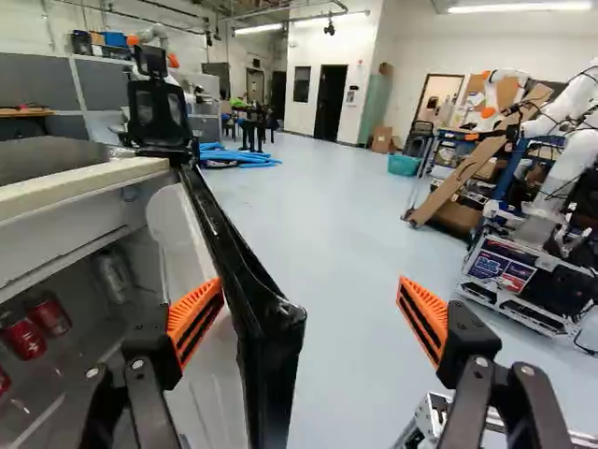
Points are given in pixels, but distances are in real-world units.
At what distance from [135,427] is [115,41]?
8488 millimetres

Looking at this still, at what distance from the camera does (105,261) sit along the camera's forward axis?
53.5 centimetres

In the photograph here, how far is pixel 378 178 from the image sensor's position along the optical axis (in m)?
3.759

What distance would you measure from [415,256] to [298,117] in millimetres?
7074

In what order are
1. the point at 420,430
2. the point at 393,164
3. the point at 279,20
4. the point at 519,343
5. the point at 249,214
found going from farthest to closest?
the point at 279,20 > the point at 393,164 > the point at 249,214 > the point at 519,343 > the point at 420,430

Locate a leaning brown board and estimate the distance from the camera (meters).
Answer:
(476, 164), 1.802 meters

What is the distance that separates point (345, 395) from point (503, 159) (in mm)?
2670

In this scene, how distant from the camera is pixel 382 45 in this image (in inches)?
218.86

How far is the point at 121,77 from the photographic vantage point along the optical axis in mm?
2368

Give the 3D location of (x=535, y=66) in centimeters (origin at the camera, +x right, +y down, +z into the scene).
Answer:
(479.2, -354.4, 446.5)

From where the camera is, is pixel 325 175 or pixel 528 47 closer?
pixel 325 175

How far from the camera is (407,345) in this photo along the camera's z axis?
3.368ft

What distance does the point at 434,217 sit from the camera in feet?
7.369

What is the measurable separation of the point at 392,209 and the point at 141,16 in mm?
7981

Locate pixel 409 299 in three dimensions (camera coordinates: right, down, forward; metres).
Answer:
(0.073, 0.047, 0.160)

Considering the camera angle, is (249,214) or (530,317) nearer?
(530,317)

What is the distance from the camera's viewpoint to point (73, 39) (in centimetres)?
196.7

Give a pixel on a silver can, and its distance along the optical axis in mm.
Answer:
(113,276), 559 mm

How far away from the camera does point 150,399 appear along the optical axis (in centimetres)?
8.9
